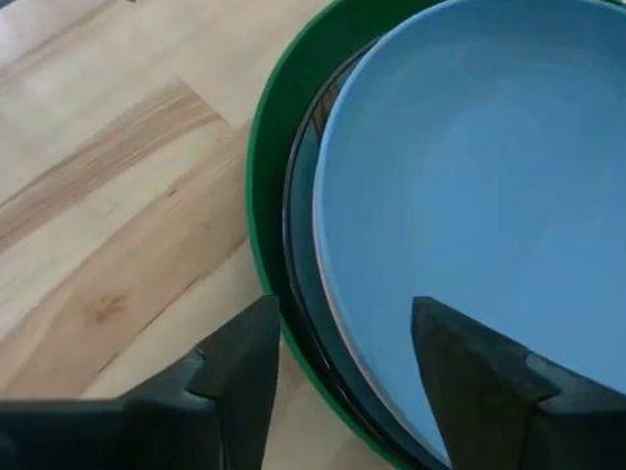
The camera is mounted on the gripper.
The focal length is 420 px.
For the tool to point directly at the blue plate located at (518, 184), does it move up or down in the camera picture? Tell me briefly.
Up from the camera's view.

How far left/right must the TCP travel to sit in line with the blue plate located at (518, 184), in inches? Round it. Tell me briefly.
I'd say 3 inches to the right.

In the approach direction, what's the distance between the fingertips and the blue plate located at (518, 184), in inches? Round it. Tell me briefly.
3 inches more.

